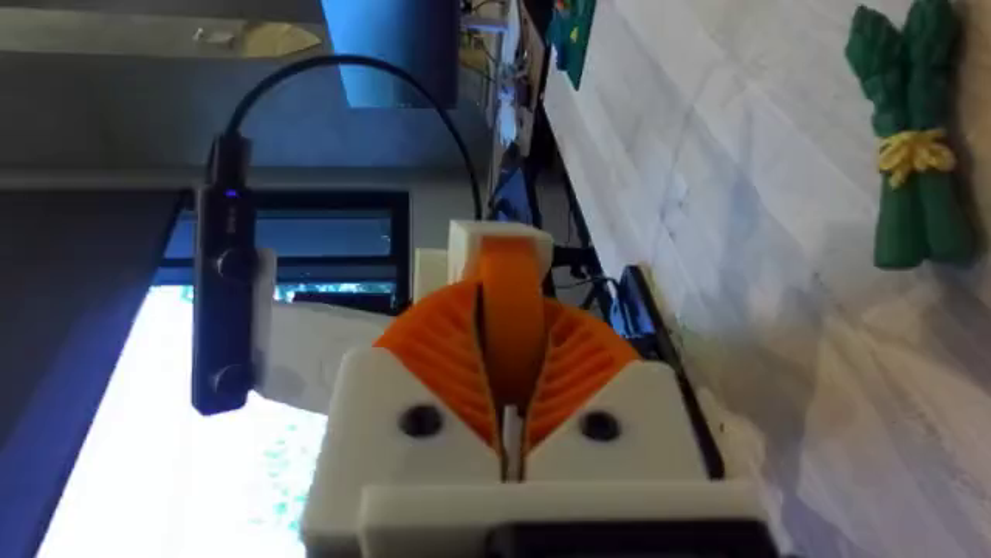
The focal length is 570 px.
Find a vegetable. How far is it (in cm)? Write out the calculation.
Position in the image: (912, 141)
Endpoints: (902, 32), (918, 264)
Size in the image = √((918 − 902)² + (264 − 32)²) = 233 px
Real size ≈ 8.4 cm
Distance = focal length × real size ÷ size in the image = 570 × 8.4 ÷ 233 = 20.5 cm
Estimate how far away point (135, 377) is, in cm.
263.8
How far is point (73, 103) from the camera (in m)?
3.068
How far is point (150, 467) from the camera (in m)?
2.422
